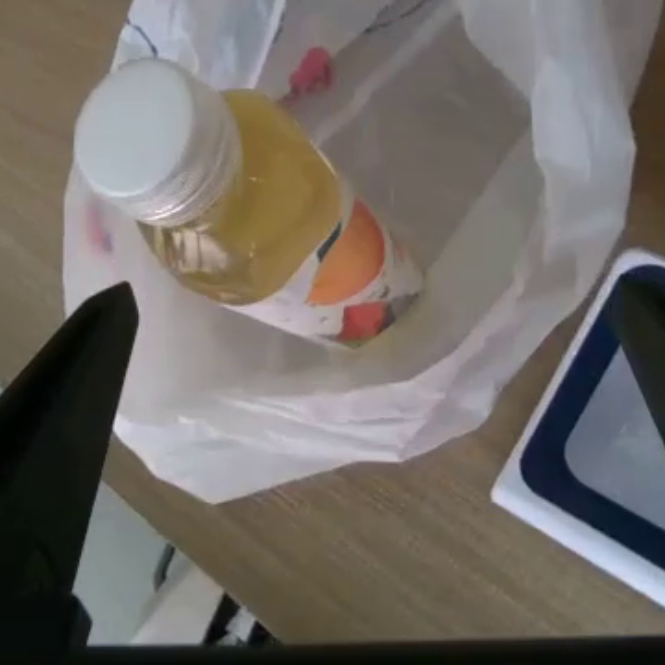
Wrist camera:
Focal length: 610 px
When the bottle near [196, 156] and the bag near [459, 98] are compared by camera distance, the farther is the bag.
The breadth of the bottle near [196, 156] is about 0.057 metres.
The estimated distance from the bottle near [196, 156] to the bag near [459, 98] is 0.184 metres.
